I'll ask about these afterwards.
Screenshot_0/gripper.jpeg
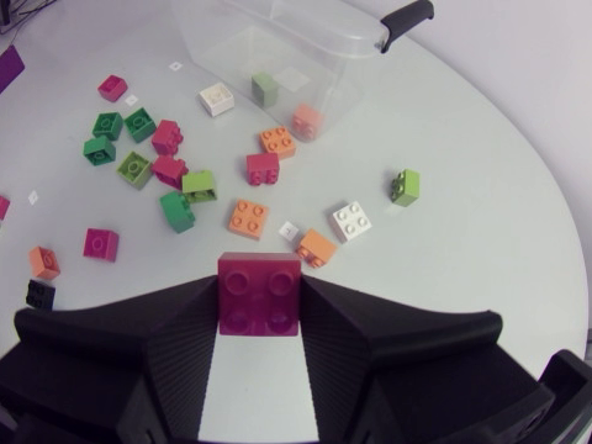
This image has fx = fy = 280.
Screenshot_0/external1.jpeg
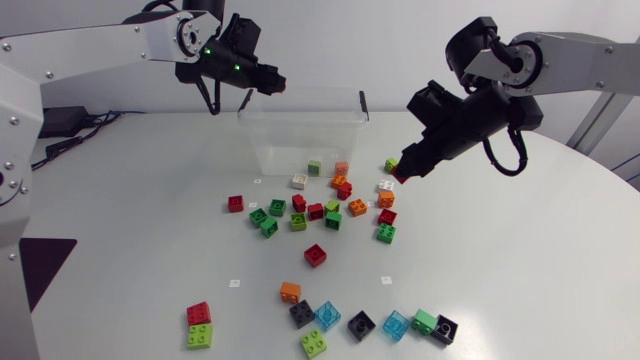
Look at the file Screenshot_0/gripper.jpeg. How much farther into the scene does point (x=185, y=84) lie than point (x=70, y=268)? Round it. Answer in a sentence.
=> The additional distance from the camera to point (x=185, y=84), beyond point (x=70, y=268), is 9 centimeters.
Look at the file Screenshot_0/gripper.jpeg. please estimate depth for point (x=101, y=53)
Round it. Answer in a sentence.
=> The estimated depth of point (x=101, y=53) from the camera is 34 centimeters.
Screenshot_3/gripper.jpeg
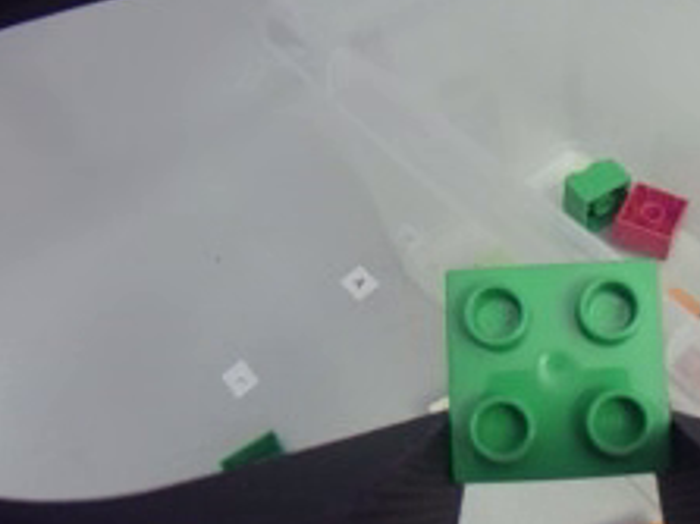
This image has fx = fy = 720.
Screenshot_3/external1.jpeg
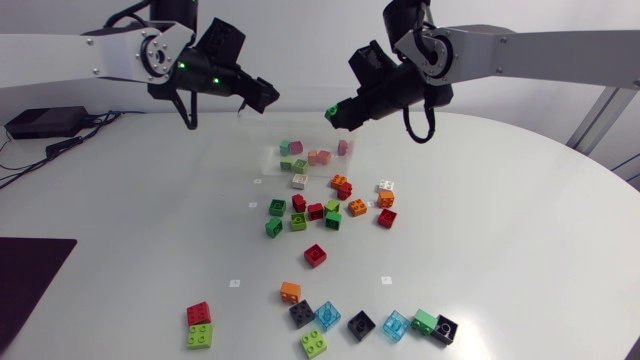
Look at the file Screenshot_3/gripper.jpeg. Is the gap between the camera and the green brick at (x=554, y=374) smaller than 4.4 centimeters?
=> No.
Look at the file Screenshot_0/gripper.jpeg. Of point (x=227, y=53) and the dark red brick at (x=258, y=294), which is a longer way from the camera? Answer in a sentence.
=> Of point (x=227, y=53) and the dark red brick at (x=258, y=294), the more remote from the camera is point (x=227, y=53).
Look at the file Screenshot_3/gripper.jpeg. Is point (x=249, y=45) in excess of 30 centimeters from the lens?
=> Yes.
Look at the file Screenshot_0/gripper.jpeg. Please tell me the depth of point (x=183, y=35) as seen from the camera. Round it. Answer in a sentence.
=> In camera coordinates, point (x=183, y=35) has a depth of 29 centimeters.
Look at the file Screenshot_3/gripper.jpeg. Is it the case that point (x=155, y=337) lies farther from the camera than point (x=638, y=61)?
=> Yes.
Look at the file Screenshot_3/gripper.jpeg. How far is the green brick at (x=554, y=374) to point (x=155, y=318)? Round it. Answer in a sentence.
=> As the crow flies, the green brick at (x=554, y=374) to point (x=155, y=318) is 35 centimeters.
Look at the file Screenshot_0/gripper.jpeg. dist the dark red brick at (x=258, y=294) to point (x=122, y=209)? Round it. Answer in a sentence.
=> A straight line from the dark red brick at (x=258, y=294) to point (x=122, y=209) would be 25 centimeters long.
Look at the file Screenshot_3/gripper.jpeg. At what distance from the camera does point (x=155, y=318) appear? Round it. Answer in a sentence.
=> The distance between the lens and point (x=155, y=318) is 41 centimeters.
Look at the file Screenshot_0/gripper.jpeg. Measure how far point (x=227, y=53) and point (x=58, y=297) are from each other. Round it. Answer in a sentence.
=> Point (x=227, y=53) and point (x=58, y=297) sit about 34 centimeters from each other.
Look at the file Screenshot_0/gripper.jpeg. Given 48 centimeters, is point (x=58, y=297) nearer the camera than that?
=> Yes.
